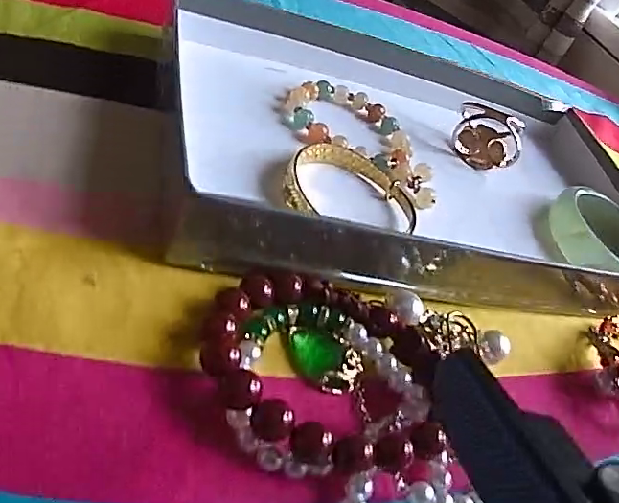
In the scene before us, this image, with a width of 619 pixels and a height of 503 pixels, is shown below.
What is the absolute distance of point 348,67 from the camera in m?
0.336

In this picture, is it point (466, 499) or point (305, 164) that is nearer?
point (466, 499)

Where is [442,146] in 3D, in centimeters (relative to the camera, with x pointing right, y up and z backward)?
(7.7, 5.8, -32.9)

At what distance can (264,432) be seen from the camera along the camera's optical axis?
15.0 cm

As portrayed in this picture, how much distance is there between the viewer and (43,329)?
156mm

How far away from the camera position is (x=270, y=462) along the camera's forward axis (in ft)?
0.504

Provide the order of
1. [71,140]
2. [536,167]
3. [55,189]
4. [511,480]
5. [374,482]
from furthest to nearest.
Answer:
[536,167] > [71,140] > [55,189] > [374,482] > [511,480]

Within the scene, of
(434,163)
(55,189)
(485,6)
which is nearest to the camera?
(55,189)

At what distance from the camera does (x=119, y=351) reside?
0.532ft

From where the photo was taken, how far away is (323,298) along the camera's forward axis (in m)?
0.197

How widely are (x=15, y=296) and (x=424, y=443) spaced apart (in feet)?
0.413

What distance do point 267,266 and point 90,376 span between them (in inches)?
2.79

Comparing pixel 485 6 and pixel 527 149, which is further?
pixel 485 6

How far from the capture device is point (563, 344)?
0.250 meters

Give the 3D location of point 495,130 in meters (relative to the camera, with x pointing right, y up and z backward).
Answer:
(0.111, 0.067, -0.331)

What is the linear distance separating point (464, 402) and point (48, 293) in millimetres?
122

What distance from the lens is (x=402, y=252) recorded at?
0.670ft

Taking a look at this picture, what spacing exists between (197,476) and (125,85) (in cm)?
18.2

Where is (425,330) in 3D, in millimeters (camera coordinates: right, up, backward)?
(43, -29, -214)

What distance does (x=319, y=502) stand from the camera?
0.156m

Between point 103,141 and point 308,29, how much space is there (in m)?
0.149

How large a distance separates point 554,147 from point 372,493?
0.314 meters
